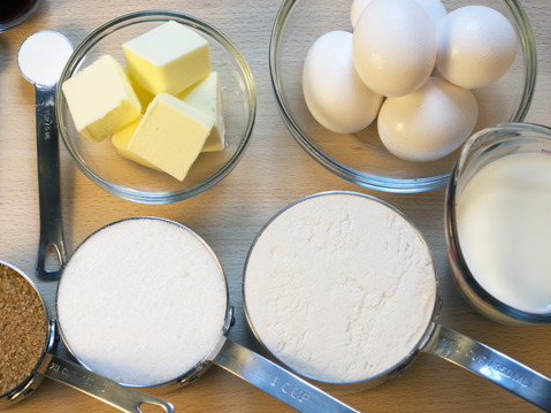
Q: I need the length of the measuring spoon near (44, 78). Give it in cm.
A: About 13.7 centimetres
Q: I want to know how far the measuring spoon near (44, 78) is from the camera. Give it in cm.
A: About 45.9 centimetres
